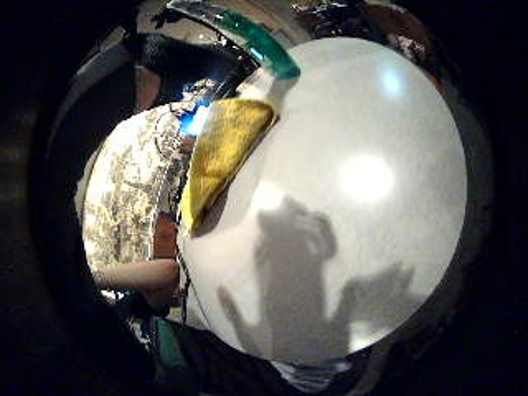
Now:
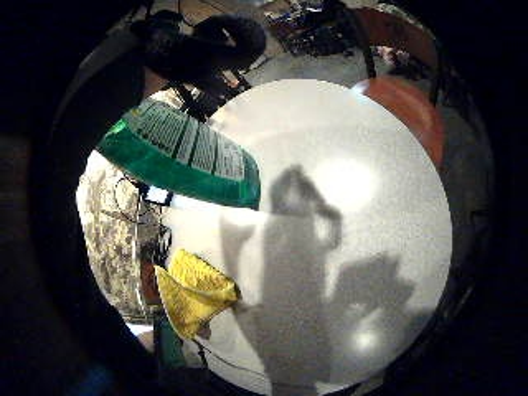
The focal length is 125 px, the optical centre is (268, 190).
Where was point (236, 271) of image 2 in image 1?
[277, 110]
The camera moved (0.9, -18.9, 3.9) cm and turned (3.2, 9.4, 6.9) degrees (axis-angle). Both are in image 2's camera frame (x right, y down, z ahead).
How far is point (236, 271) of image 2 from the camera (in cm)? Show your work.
Same point in image 1: (277, 110)
Lens distortion: too large to triangulate
Depth ≈ 11.8 cm
